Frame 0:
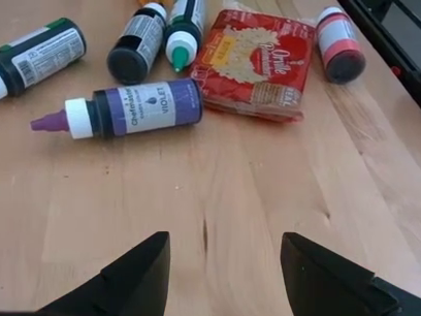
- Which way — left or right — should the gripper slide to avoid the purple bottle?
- right
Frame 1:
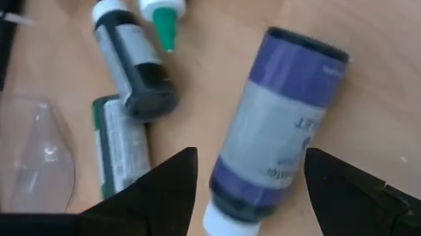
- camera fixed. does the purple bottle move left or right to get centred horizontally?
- left
